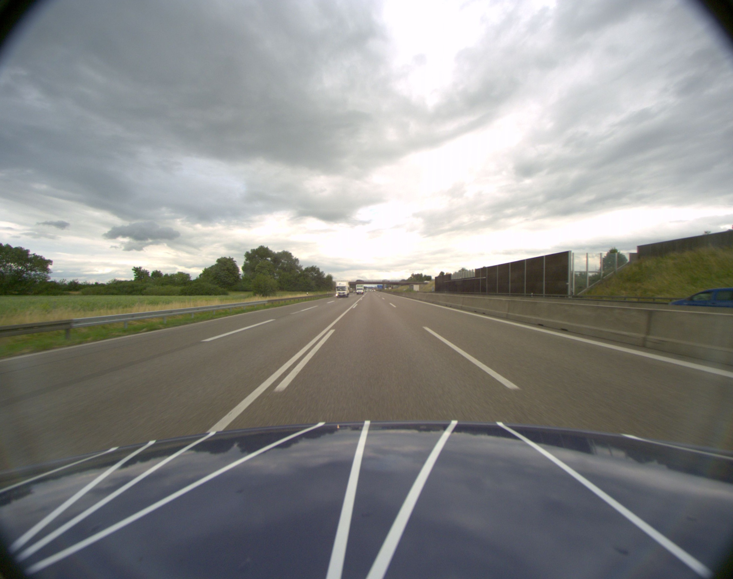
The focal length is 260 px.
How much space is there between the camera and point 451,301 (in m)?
20.6

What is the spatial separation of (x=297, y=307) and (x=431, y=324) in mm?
16751

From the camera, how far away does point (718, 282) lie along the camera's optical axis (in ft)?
80.3

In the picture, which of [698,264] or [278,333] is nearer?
[278,333]

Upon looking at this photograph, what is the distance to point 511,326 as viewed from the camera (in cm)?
1032

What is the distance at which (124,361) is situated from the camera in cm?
652

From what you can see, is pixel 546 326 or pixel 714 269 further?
pixel 714 269

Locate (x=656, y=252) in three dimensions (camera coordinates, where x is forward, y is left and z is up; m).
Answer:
(34.72, -38.89, 5.44)

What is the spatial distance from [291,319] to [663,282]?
131 ft

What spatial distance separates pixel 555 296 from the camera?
38.0 m

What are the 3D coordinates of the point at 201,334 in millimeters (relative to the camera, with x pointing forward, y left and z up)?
(10498, 6788, -1697)

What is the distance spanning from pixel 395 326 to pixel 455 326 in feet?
8.30

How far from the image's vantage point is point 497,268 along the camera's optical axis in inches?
2192

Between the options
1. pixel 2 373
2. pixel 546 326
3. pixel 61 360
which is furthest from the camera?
pixel 546 326

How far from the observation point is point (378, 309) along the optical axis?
19949mm

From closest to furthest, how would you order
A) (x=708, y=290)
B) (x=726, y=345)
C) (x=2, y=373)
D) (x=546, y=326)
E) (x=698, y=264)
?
(x=726, y=345) → (x=2, y=373) → (x=546, y=326) → (x=708, y=290) → (x=698, y=264)

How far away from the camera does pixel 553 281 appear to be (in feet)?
126

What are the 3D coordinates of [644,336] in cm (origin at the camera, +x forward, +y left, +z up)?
(602, -648, -102)

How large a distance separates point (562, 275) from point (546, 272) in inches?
131

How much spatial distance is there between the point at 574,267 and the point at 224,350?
150ft

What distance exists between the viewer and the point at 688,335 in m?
5.21

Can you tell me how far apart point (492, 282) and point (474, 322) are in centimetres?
5157

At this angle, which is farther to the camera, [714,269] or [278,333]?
[714,269]
